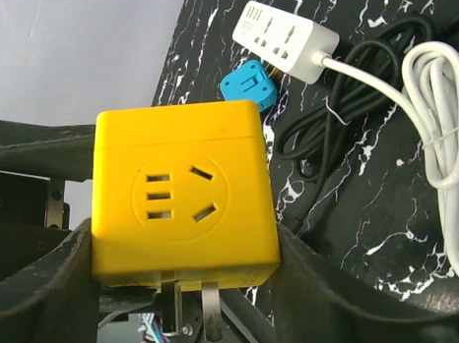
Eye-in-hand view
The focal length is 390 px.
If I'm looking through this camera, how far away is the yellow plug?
121 millimetres.
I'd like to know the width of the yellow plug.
57 millimetres.
